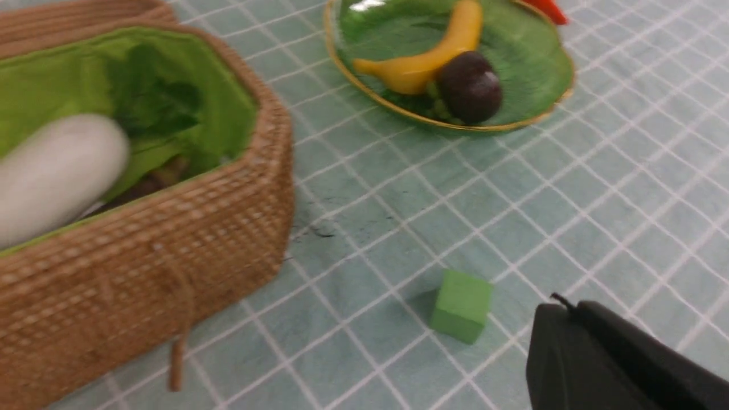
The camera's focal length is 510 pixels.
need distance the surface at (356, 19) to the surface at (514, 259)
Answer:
Straight line: 30.9cm.
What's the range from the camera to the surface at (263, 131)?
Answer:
Depth: 31.0cm.
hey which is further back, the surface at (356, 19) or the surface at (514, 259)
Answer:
The surface at (356, 19), I'd say.
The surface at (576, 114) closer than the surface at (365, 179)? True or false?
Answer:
False.
